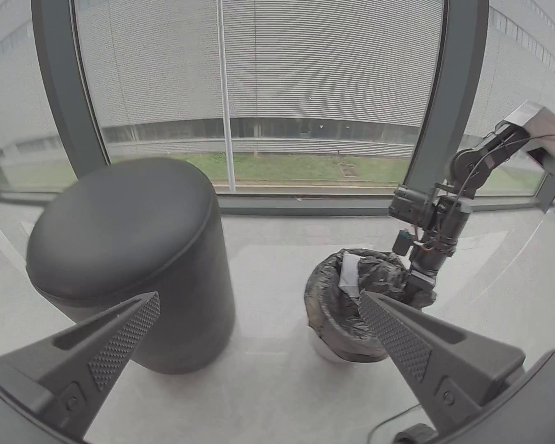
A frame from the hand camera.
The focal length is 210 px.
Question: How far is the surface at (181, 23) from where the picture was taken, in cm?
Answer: 46.5 centimeters

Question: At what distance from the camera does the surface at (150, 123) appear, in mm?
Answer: 695 millimeters

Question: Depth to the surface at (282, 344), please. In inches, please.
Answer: 21.7 inches

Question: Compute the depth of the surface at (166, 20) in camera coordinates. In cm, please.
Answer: 44.9 centimeters

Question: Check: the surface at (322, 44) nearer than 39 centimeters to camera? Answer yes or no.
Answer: no

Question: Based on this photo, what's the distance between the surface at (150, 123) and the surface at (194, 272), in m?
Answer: 0.743 meters

